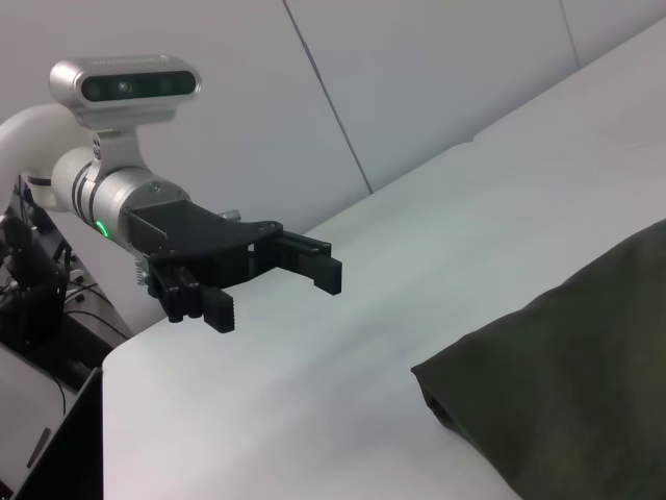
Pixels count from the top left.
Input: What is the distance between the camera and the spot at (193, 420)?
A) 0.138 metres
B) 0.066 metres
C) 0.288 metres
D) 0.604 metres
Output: D)
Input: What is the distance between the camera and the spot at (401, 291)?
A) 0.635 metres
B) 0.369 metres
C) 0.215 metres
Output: A)
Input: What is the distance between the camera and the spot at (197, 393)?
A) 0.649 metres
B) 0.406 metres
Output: A)
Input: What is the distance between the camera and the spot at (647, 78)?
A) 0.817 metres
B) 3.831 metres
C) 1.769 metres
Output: A)
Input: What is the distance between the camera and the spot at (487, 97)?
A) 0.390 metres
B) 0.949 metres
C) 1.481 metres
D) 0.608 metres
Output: B)
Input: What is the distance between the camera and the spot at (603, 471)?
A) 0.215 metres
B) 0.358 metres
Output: B)
